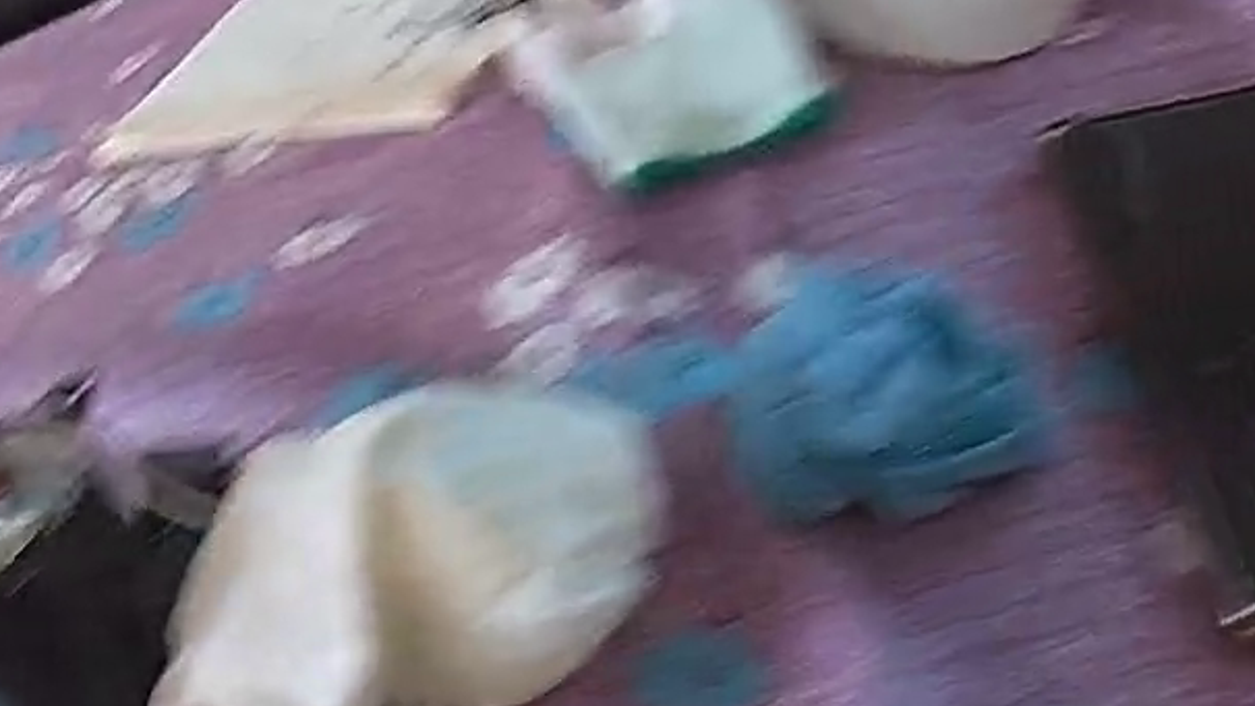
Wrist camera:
With the camera looking straight north, which compass direction, west or east, leads from the blue puff toward the black cup?
West

Suppose the planner flips the frame vertically. Which side, left or right, holds the black cup?
Left

To get rid of the blue puff with a single half-width crop, which side should I cut away, left or right?
Right

